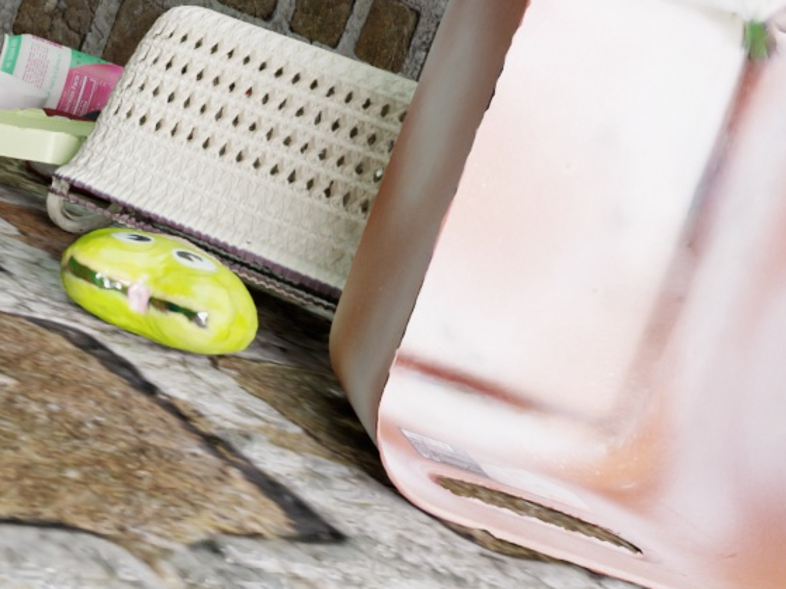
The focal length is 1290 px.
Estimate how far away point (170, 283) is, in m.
0.554
